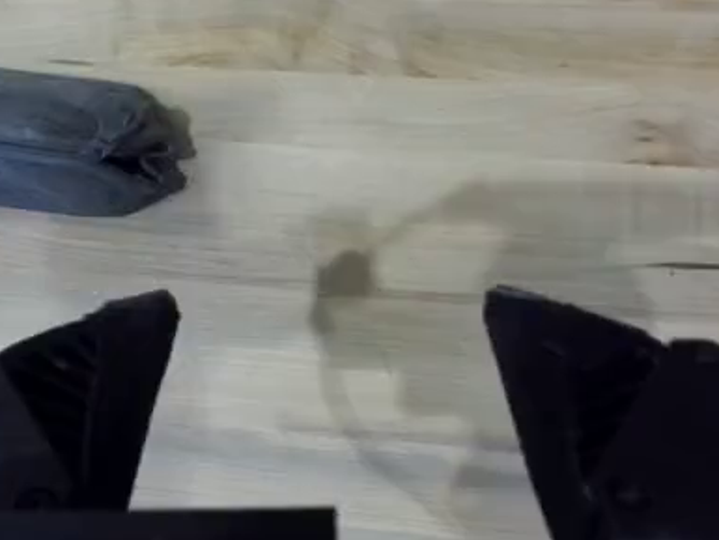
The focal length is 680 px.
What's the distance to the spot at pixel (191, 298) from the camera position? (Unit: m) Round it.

That's 0.43 m.

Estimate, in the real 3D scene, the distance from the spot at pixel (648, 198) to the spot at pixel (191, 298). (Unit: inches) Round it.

I'd say 11 in.

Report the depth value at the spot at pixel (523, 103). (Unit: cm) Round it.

That's 41 cm.

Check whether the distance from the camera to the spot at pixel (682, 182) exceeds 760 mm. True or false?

False.

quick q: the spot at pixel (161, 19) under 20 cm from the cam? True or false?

False.

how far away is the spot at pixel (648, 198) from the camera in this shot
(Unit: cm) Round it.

It's about 41 cm away.

